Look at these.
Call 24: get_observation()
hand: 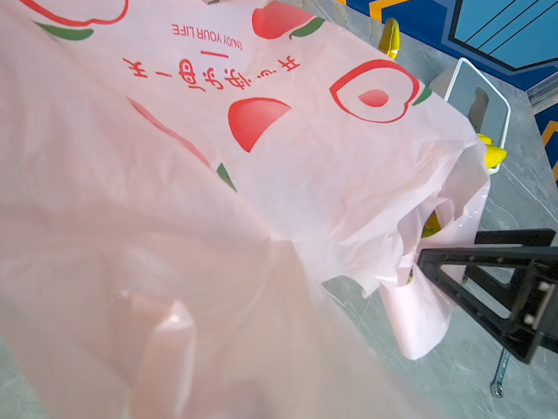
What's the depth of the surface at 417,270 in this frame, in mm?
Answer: 247
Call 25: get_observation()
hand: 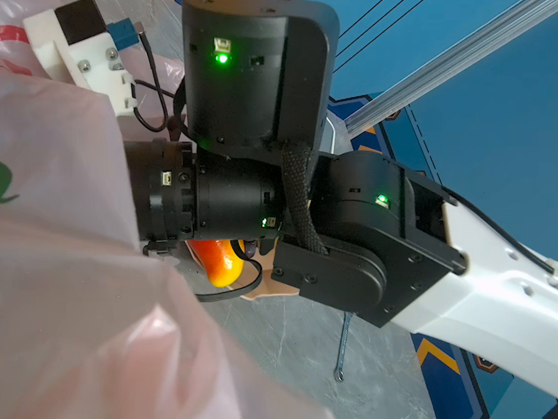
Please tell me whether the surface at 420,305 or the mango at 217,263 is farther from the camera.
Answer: mango at 217,263
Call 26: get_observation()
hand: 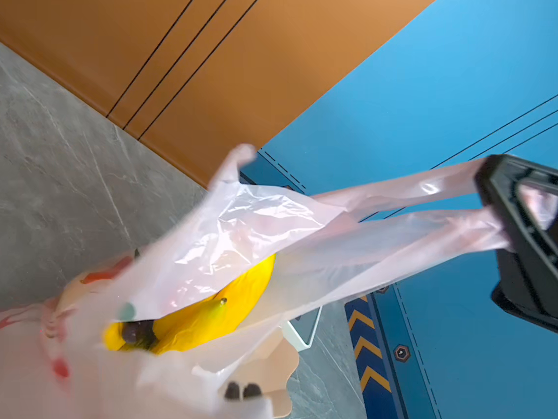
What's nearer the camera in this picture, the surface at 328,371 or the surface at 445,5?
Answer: surface at 445,5
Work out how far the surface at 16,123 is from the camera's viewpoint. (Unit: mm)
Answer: 457
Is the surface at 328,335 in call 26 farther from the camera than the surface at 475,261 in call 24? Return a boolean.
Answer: true
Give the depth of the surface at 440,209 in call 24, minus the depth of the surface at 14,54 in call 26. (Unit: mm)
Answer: -261
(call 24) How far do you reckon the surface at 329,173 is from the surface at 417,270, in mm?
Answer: 98
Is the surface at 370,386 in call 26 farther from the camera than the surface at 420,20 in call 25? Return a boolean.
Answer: true
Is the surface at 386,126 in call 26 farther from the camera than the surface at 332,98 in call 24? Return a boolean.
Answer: true
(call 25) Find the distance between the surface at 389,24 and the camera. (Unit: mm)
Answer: 730
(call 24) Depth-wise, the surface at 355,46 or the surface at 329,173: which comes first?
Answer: surface at 329,173
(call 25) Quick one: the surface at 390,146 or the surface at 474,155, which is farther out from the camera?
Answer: surface at 390,146
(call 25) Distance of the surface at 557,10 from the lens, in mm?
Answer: 752
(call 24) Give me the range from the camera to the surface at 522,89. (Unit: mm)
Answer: 873
